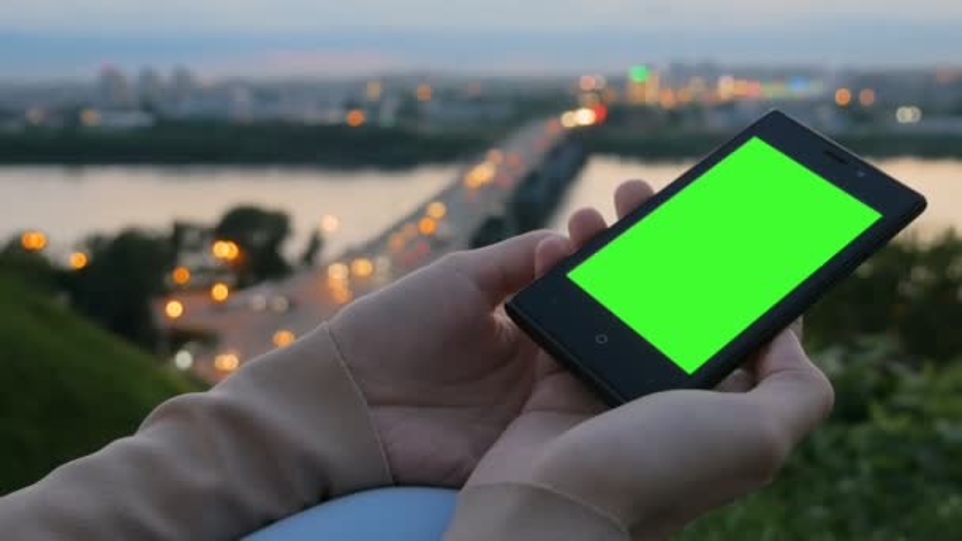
Q1. Check whether the width of the smartphone is under 4 centimetres. Write 1 for yes and 0 for no.
A1. 0

Q2. How far away from the viewer does the smartphone sit? A rough figure will do. Don't use digits.
A2. Forty-nine centimetres.

Q3. Before I go further, how long is the smartphone? A rough figure will do. Don't use digits.
A3. Twelve centimetres.

